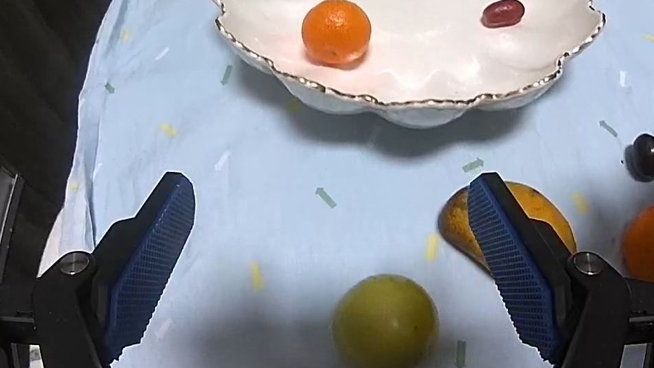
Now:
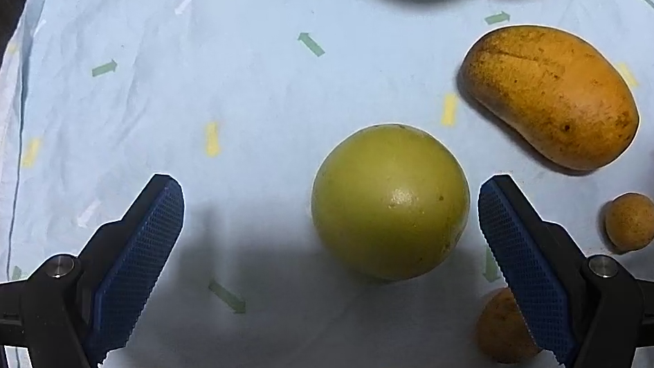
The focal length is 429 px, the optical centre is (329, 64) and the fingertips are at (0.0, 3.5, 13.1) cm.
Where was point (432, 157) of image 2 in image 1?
[414, 299]
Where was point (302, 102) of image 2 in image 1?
[321, 249]
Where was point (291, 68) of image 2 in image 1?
[312, 220]
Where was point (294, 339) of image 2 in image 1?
out of view
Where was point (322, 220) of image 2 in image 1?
[339, 340]
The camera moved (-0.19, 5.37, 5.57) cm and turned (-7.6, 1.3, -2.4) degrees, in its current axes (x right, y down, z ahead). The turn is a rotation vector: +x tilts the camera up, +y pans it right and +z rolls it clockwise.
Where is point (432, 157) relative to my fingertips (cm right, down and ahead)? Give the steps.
Match in image 1: (414, 299)
Lens distortion: too large to triangulate
Estimated depth ≈ 11.6 cm
Right of the camera = (x - centre x) × depth / focal length = (432 - 329) × 11.6 / 429 = 2.8 cm
Down from the camera = (y - centre y) × depth / focal length = (157 - 64) × 11.6 / 429 = 2.5 cm
Offset = (right, down, depth) - fingertips = (2.8, 2.5, 11.6) - (0.0, 3.5, 13.1) = (2.8, -1.0, -1.5) cm
Would closing now pinch that exact spot? maybe
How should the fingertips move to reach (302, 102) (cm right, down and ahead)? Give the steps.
Match in image 1: (321, 249)
Lens distortion: too large to triangulate
Estimated depth ≈ 17.4 cm
Right of the camera = (x - centre x) × depth / focal length = (302 - 329) × 17.4 / 429 = -1.1 cm
Down from the camera = (y - centre y) × depth / focal length = (102 - 64) × 17.4 / 429 = 1.5 cm
Offset = (right, down, depth) - fingertips = (-1.1, 1.5, 17.4) - (0.0, 3.5, 13.1) = (-1.1, -2.0, 4.3) cm
Would closing now pinch that exact spot? no
